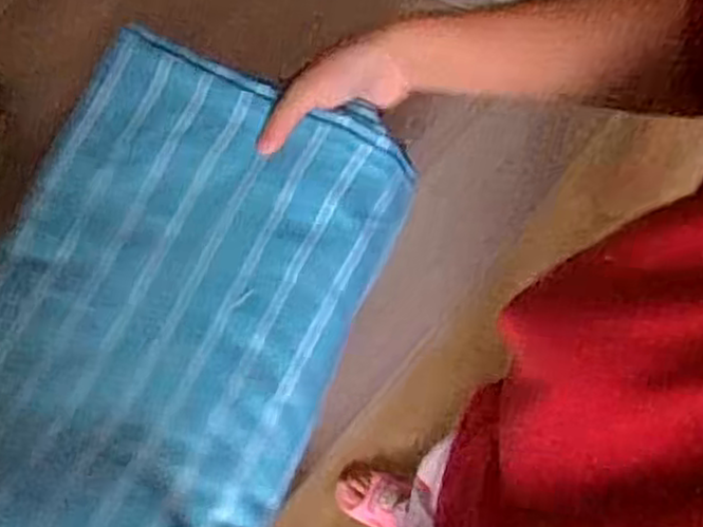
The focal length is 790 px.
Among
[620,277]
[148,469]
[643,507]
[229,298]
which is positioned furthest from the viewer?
[229,298]

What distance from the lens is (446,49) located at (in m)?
0.519

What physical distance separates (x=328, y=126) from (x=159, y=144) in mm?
123

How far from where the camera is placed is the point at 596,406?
319 mm

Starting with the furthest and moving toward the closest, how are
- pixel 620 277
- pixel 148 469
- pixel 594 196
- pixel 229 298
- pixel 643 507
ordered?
pixel 594 196, pixel 229 298, pixel 148 469, pixel 620 277, pixel 643 507

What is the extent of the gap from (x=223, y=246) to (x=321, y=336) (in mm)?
97

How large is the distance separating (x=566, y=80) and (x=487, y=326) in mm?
349

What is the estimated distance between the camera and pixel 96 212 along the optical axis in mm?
556

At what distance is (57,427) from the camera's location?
0.500 meters

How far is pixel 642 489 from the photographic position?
0.282 meters

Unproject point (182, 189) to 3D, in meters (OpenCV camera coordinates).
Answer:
(-0.123, -0.054, 0.563)

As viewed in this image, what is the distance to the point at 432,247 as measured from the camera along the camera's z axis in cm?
78.2

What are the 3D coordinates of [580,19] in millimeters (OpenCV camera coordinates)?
(127, -138, 490)

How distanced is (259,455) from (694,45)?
0.341m

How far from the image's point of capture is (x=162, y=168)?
564 millimetres

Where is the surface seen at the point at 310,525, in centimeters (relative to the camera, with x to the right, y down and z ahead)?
(-7.2, 45.2, 134.3)

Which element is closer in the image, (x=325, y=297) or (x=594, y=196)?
(x=325, y=297)

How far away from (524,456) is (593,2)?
0.270 meters

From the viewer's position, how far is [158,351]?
53.2 centimetres

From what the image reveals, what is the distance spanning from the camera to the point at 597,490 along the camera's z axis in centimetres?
30.3

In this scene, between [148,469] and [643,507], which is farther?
[148,469]

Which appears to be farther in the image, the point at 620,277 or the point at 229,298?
the point at 229,298

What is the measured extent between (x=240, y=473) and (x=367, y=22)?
532 mm
